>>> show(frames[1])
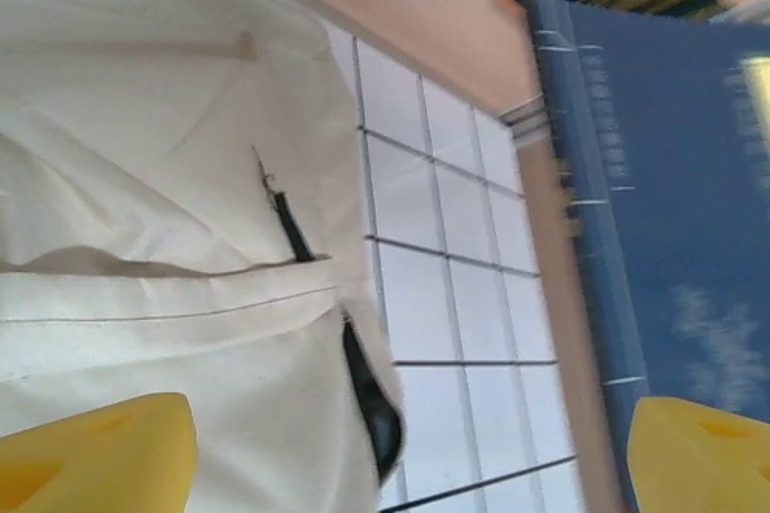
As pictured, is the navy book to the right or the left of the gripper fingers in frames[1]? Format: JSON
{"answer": "right"}
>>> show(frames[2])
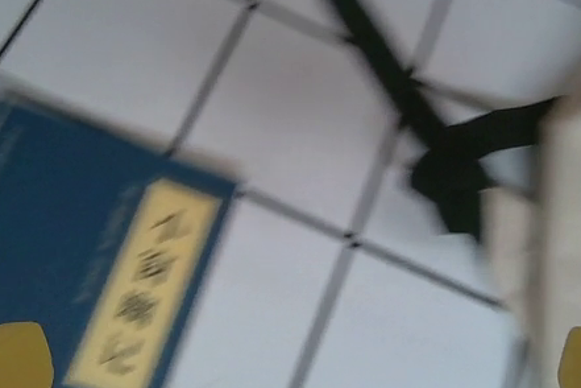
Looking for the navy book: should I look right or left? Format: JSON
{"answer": "left"}
